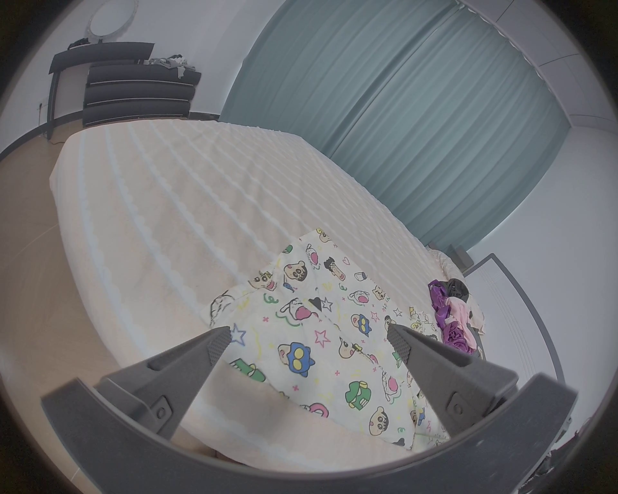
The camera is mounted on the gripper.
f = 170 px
The depth of point (377,370) is 9.1 inches.
Looking at point (308,177) and point (184,167), what sits nearer the lens is point (184,167).
The 3D distance between point (383,282) and point (431,123) comes to 59.9 inches.
Subtracting the depth of point (431,123) from that of point (436,221) gives 14.4 inches.
